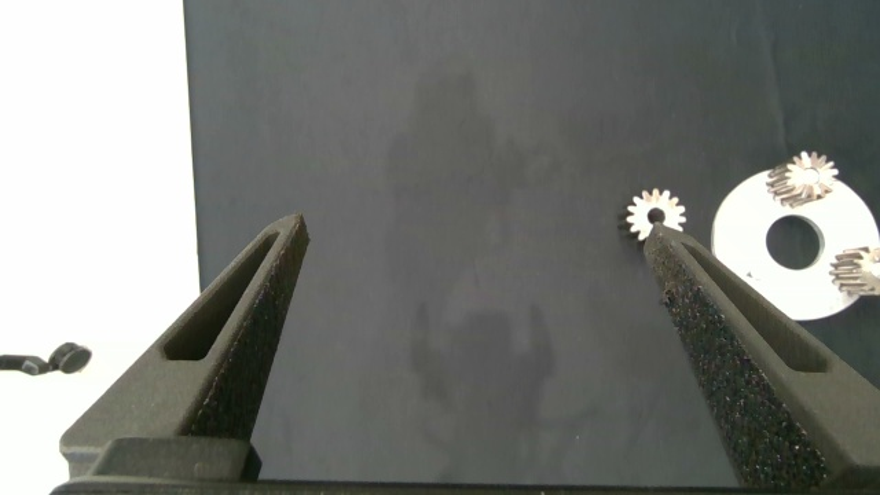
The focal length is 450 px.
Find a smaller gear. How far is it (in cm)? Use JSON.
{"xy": [652, 208], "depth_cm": 39.9}
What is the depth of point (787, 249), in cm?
40.9
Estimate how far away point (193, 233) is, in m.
0.47
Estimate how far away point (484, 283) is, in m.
0.43
